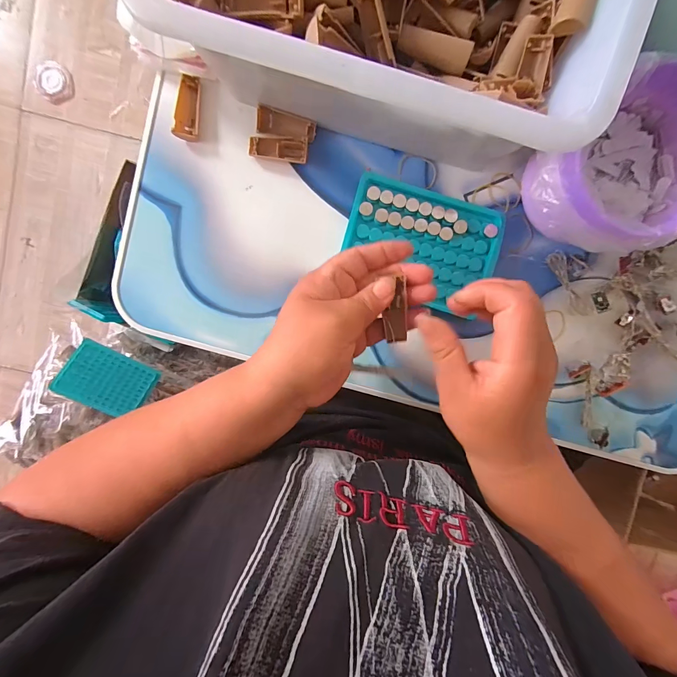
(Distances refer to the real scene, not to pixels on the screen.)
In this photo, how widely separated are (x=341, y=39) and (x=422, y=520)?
301mm

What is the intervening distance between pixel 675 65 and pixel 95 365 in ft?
2.39

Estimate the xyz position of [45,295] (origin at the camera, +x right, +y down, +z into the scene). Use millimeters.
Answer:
(-725, -107, 838)

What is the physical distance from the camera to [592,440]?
327 mm

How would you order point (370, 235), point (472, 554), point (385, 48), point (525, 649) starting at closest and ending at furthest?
point (525, 649) → point (472, 554) → point (385, 48) → point (370, 235)

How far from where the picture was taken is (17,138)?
78.4cm

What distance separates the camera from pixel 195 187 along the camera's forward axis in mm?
300

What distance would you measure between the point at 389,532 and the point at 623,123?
0.33 meters

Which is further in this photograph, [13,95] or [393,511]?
[13,95]

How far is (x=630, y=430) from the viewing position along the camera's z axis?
0.33m

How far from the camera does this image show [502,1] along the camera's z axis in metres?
0.24

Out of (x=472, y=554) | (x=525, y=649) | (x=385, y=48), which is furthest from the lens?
(x=385, y=48)

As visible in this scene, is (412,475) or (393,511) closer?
(393,511)

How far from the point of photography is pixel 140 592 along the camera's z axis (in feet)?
0.50

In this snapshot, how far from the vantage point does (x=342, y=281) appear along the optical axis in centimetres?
23.5

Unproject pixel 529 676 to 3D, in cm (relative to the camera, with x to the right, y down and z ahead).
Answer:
(8.5, 15.0, 15.0)

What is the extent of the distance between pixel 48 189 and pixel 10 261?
0.19 meters

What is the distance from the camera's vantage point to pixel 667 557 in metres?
0.97

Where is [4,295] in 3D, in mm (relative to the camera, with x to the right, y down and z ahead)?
(-788, -100, 801)

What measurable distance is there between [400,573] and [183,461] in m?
0.14

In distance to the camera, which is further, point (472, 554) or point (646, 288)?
point (646, 288)

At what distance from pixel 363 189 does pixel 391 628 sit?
295 mm

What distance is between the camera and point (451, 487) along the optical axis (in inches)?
9.32
